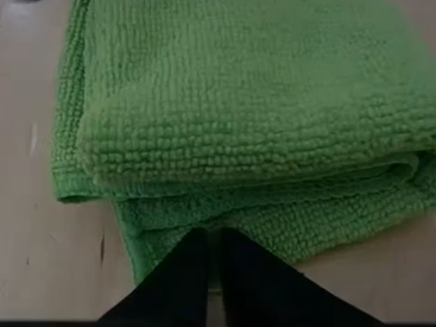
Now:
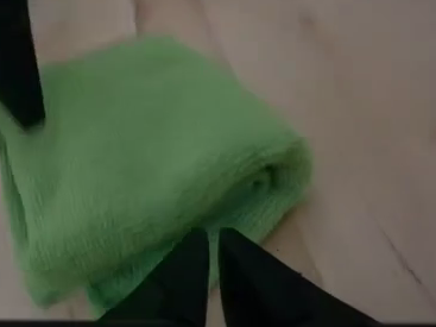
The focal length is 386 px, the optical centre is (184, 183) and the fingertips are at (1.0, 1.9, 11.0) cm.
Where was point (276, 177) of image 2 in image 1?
[420, 171]
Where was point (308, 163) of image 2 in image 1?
out of view
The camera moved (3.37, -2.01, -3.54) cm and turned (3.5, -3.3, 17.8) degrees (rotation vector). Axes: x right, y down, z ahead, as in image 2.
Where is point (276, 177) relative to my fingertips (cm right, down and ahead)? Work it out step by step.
In image 1: (420, 171)
Lens distortion: small
Corrected for the turn = (420, 171) rotated by (-3.5, 3.3, -17.8) degrees = (438, 117)
Disparity in x = 438 - 276 = 162 px
Pixels from centre = 438 - 184 = 254 px
Depth = (focal length × move right - pixels from centre × move ahead) / disparity = (386 × 3.37 - 254 × (-3.54)) / 162 = (1300.82 - (-899.16)) / 162 = 2199.98 / 162 = 13.6 cm
Right of the camera = (x - centre x) × depth / focal length = (276 - 184) × 13.6 / 386 = 3.2 cm
Down from the camera = (y - centre y) × depth / focal length = (177 - 183) × 13.6 / 386 = -0.2 cm
Offset = (right, down, depth) - fingertips = (3.2, -0.2, 13.6) - (1.0, 1.9, 11.0) = (2.2, -2.1, 2.6) cm
Between the fingers? no
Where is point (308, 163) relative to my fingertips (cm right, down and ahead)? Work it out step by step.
In image 1: out of view, so can't triangulate
Estimated depth ≈ 13.2 cm
Right of the camera = (x - centre x) × depth / focal length = (308 - 184) × 13.2 / 386 = 4.2 cm
Down from the camera = (y - centre y) × depth / focal length = (163 - 183) × 13.2 / 386 = -0.7 cm
Offset = (right, down, depth) - fingertips = (4.2, -0.7, 13.2) - (1.0, 1.9, 11.0) = (3.2, -2.6, 2.2) cm
Between the fingers? no
